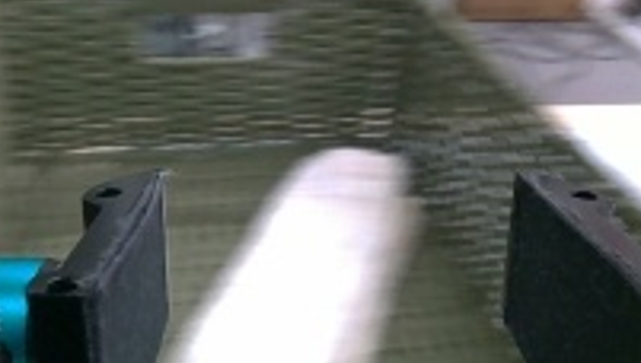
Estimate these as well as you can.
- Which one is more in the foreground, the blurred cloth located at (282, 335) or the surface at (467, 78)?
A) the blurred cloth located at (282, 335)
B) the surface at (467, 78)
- A) the blurred cloth located at (282, 335)
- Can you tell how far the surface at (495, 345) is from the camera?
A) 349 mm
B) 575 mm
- A) 349 mm
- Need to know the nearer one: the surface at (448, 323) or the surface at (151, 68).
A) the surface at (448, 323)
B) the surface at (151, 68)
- A) the surface at (448, 323)
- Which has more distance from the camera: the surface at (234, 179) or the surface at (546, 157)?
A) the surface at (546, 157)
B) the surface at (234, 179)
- B) the surface at (234, 179)
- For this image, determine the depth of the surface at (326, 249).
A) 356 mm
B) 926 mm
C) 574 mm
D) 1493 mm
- A) 356 mm
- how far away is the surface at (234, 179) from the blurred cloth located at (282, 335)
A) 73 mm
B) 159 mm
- B) 159 mm
